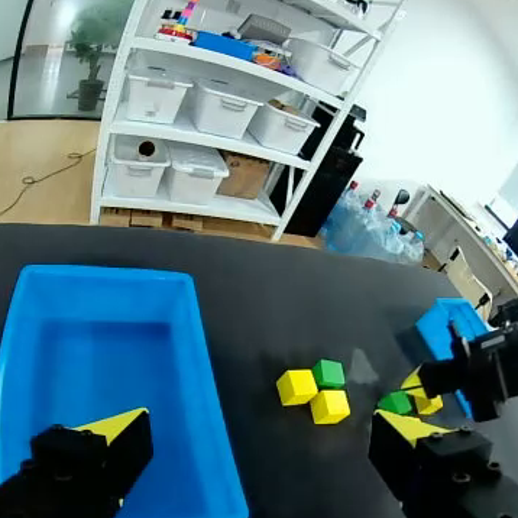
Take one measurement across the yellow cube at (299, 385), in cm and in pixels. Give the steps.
Actual span ≈ 3.9 cm
Edges: (278, 389), (314, 384)
Span in the image = √((314 − 278)² + (389 − 384)²) = 36 px
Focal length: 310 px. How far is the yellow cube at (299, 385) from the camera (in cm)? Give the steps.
Distance from the camera = focal length × actual span ÷ span in the image = 310 × 3.9 ÷ 36 = 33.6 cm
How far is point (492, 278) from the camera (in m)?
2.193
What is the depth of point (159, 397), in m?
0.272
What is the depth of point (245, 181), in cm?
164.7
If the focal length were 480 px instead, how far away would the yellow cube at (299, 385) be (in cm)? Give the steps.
Distance from the camera = focal length × actual span ÷ span in the image = 480 × 3.9 ÷ 36 = 52.0 cm
